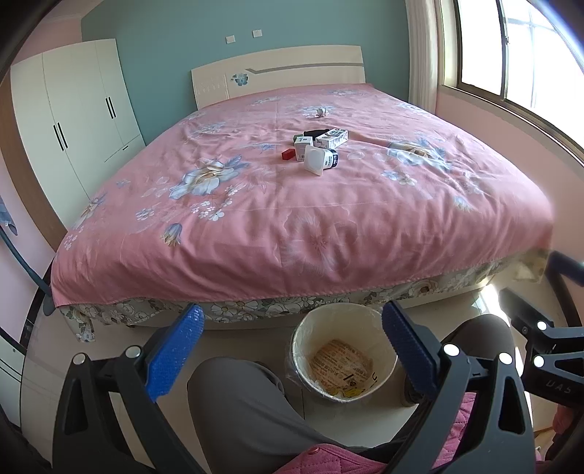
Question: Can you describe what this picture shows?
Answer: It shows a bedroom seen past a pair of black gripper jaws with blue pads, with a few small items on a bed with a pink floral cover, a white bin on the floor in front of it, a wardrobe on the left and a window on the right.

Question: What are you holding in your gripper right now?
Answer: I'm not holding anything; the gripper's jaws are open and empty.

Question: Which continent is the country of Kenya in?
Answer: Kenya is in Africa.

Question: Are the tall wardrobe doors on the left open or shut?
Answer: The wardrobe doors are shut.

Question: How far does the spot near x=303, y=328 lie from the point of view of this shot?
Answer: Approx. 52.5 cm

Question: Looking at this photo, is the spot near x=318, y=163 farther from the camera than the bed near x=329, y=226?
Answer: Yes

